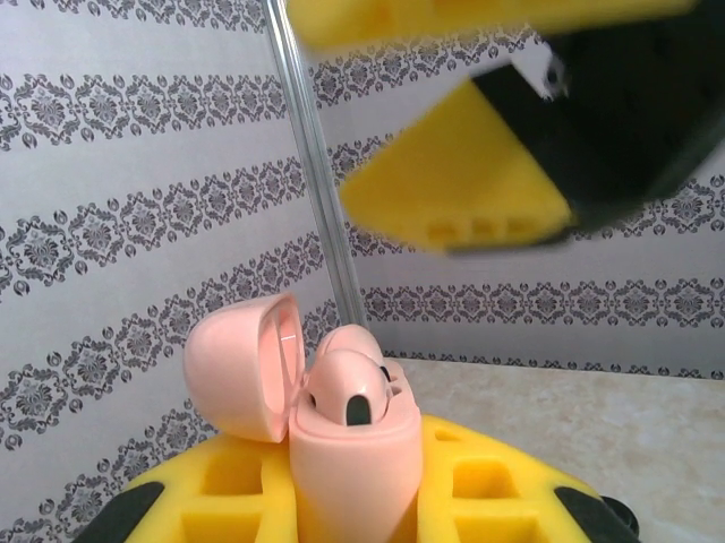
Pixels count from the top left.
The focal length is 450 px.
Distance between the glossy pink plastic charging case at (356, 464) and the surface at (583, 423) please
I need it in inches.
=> 21.8 inches
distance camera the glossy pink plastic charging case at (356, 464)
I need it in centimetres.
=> 5.9 centimetres
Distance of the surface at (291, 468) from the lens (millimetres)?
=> 64 millimetres
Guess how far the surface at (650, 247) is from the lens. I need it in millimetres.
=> 586 millimetres
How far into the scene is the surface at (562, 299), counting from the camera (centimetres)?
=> 67.0 centimetres
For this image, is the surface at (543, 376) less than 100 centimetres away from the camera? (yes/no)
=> yes
